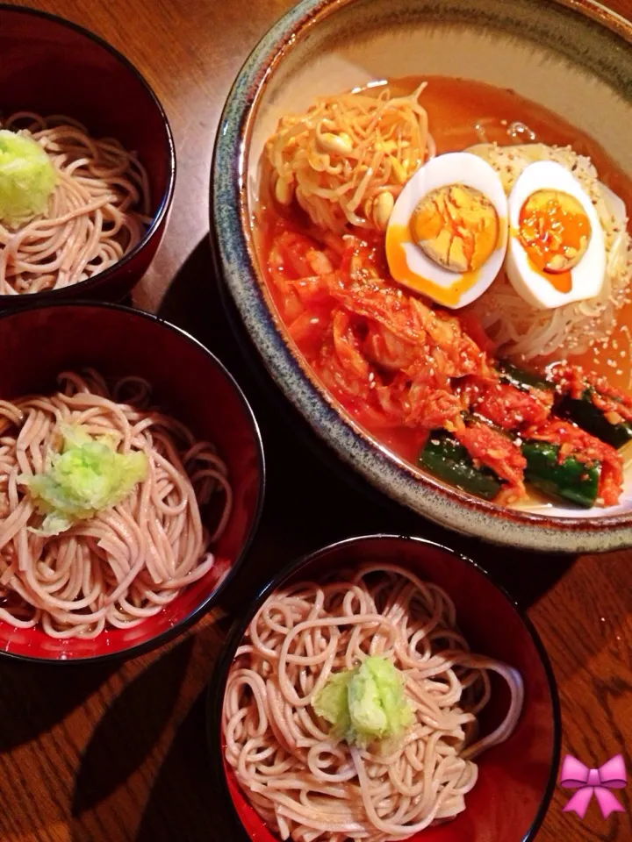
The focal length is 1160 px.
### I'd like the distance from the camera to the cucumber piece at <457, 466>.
40.2 cm

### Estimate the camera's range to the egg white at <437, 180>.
42.5 cm

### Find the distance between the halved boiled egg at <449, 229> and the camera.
41.6 cm

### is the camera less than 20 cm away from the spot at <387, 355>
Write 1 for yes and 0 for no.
0

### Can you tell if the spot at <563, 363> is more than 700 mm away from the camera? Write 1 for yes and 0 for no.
0

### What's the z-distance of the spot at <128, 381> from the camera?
38.1 cm

